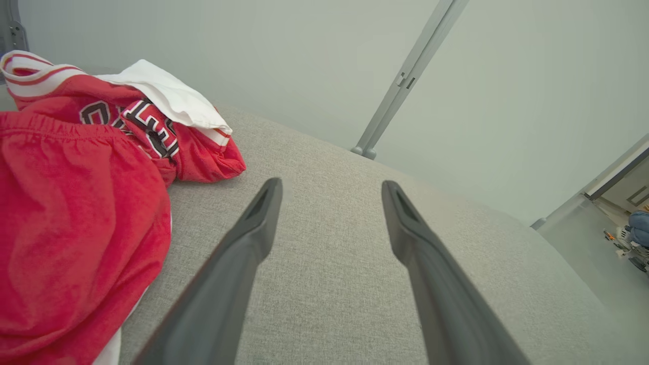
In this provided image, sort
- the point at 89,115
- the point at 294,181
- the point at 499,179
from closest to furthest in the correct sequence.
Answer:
1. the point at 89,115
2. the point at 294,181
3. the point at 499,179

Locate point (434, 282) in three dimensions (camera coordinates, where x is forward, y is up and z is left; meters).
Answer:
(0.064, -0.028, -0.029)

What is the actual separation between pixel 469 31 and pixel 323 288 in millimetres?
722

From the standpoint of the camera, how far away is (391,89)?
693 mm

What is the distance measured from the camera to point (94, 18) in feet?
1.826

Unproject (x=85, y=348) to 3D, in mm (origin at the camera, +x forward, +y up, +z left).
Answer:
(123, -93, 127)

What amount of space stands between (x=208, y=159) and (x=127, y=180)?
6.8 cm

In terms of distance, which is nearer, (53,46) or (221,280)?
(221,280)

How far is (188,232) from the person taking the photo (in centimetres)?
20.9

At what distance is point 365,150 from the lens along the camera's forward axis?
811mm

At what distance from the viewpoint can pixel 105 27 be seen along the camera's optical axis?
569 mm

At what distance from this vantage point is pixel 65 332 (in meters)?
0.116

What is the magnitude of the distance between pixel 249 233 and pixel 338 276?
0.601 ft

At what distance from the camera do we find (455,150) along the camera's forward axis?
0.832 m

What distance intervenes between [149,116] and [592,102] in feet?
3.801

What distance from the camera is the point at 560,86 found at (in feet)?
2.331

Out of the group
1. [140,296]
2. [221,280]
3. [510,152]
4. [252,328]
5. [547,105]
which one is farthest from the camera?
[510,152]

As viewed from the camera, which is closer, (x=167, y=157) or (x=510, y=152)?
(x=167, y=157)

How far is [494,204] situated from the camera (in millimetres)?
990

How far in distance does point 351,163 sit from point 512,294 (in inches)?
11.70

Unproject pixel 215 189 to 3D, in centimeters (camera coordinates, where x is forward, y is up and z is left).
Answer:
(25.3, -1.5, 11.0)

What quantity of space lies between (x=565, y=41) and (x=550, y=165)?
0.451 m

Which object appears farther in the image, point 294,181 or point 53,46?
point 53,46
